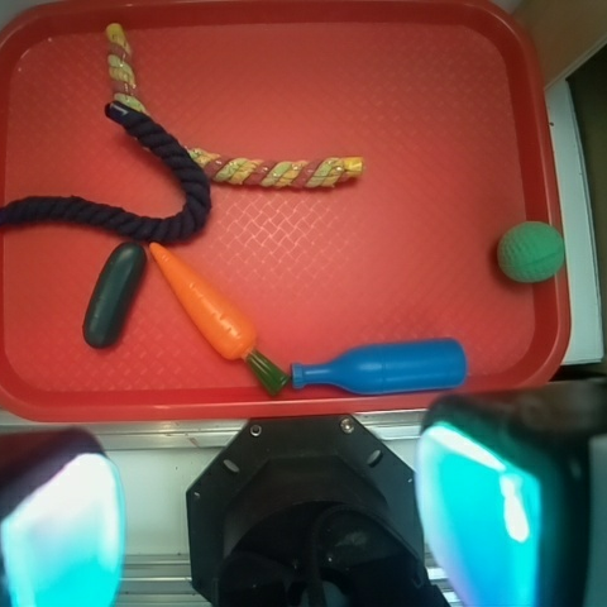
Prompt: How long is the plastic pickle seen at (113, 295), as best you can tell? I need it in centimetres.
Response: My estimate is 7.1 centimetres.

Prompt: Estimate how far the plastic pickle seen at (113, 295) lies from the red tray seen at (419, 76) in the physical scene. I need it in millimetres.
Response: That's roughly 265 millimetres.

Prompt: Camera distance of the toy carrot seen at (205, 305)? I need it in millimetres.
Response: Estimated at 261 millimetres.

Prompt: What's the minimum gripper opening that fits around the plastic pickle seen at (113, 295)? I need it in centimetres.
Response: My estimate is 2.5 centimetres.

